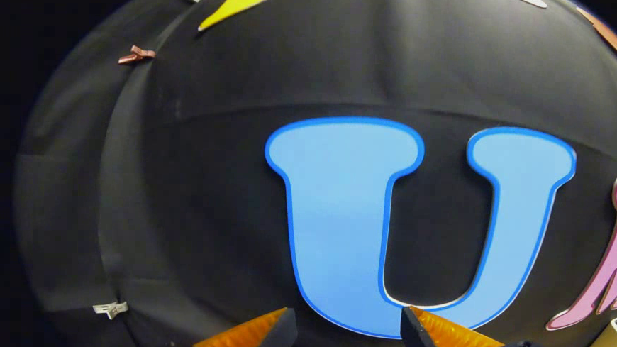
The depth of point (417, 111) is 194 millimeters.
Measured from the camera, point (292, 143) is 249 millimeters away.
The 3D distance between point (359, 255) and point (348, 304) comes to 84 millimeters.
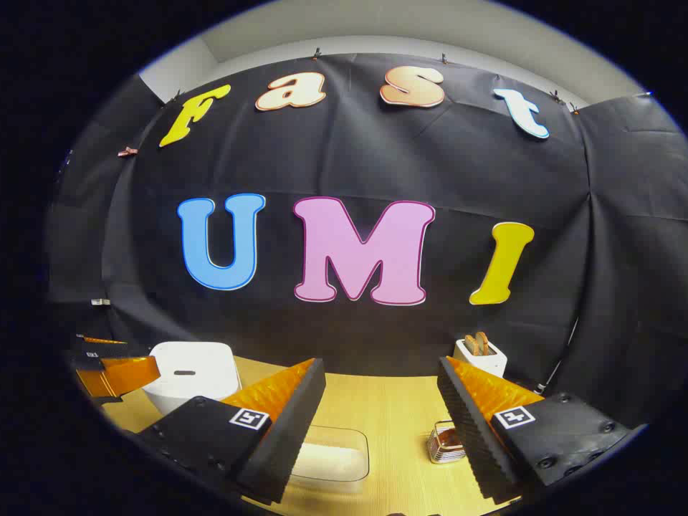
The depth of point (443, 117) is 510 millimeters.
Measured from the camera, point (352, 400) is 545 millimeters away.
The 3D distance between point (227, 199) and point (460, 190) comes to 641 millimeters.
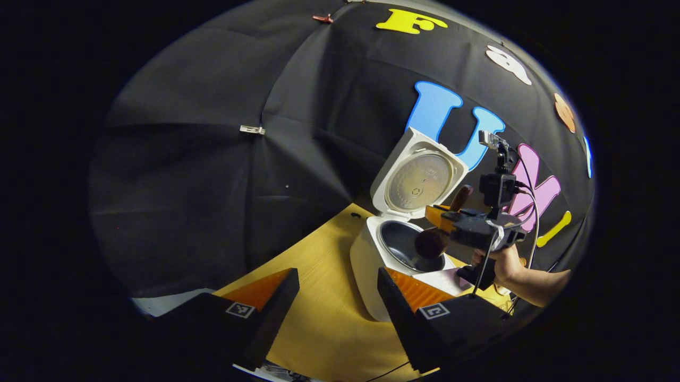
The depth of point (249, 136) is 499 millimeters.
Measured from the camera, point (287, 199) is 733 millimeters away.
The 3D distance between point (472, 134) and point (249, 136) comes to 756 millimeters.
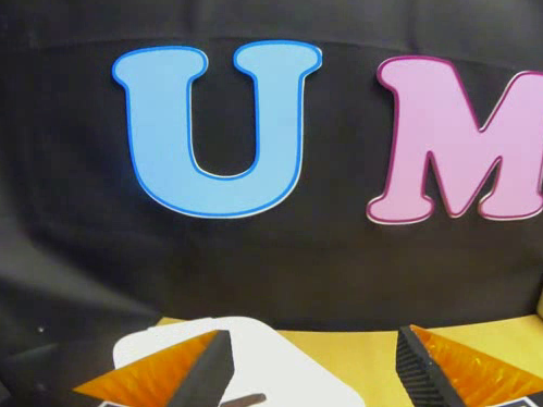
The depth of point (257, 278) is 650 millimeters.
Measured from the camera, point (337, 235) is 593 millimeters away.
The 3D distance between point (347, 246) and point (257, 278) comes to 184 millimeters.
